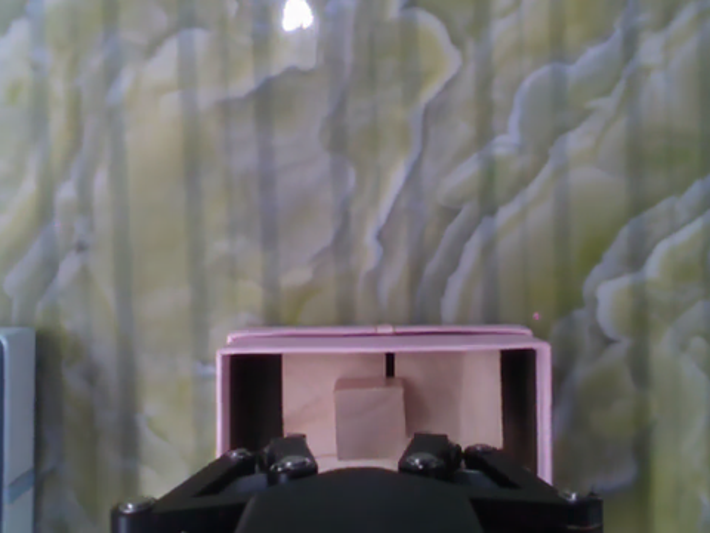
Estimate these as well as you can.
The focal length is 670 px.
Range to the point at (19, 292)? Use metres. The point at (19, 292) sits about 0.365 m away.
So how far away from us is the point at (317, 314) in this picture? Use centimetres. 36.2 cm from the camera.
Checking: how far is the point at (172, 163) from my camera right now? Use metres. It's about 0.362 m away.
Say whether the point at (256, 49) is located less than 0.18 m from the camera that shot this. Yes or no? No
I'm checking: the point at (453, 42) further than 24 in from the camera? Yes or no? No
